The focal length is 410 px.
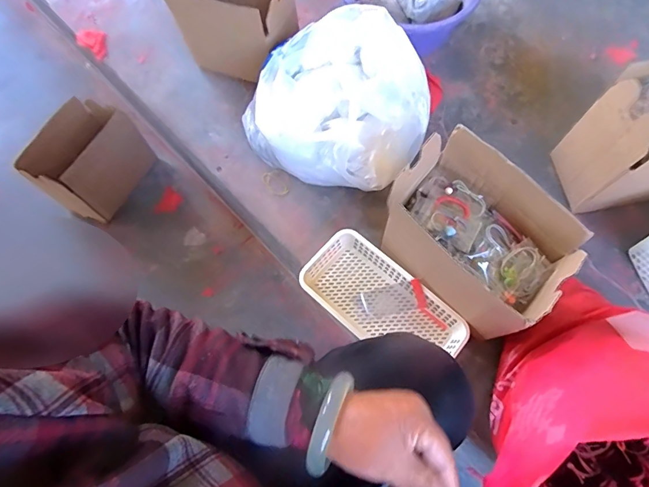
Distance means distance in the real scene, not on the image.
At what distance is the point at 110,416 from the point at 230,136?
65.4cm

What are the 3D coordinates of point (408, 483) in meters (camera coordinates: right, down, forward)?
(0.060, 0.169, 0.285)

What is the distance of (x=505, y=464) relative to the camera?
43.8 centimetres

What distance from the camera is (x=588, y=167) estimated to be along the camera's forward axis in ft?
2.183

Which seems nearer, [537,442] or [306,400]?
[306,400]

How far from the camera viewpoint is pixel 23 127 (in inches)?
44.68

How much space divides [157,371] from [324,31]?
59.2 cm

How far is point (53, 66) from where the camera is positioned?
3.775 feet

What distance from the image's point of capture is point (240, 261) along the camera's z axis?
92.5 centimetres

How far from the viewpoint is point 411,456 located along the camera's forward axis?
0.289 m

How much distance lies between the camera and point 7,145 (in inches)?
44.26

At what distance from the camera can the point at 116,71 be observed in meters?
0.905

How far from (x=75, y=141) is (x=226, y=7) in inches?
17.89

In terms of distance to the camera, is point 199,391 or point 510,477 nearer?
point 199,391

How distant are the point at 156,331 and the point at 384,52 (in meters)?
0.569

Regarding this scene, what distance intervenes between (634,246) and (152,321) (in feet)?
2.471

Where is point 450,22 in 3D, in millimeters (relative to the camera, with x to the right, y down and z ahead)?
(241, -420, 767)

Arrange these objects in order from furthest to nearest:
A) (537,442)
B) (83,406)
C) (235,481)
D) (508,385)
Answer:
1. (508,385)
2. (537,442)
3. (235,481)
4. (83,406)

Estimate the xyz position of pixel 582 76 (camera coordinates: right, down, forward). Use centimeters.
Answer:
(53.7, -34.7, 82.4)

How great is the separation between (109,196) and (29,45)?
0.599 m

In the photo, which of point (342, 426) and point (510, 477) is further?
point (510, 477)

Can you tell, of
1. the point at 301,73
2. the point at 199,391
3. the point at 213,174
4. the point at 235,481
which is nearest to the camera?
the point at 235,481

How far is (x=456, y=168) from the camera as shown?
60.4cm
